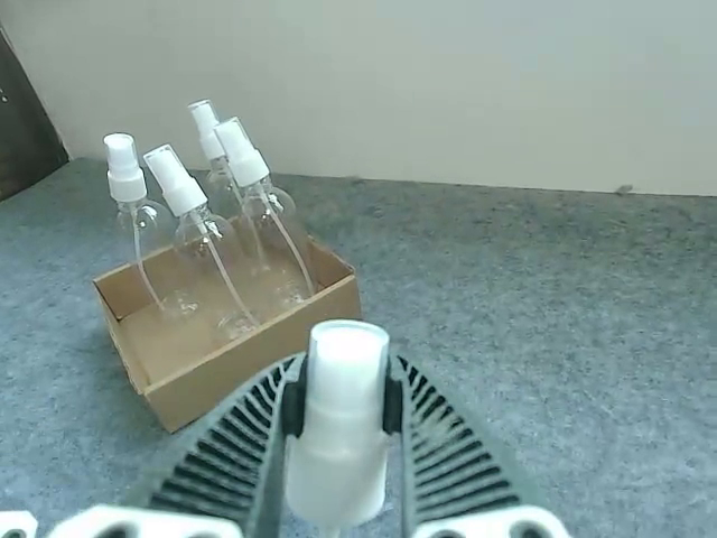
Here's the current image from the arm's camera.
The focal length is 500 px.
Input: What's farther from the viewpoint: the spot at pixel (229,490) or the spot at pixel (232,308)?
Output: the spot at pixel (232,308)
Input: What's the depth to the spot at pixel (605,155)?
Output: ~439 millimetres
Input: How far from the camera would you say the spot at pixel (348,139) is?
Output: ~530 millimetres
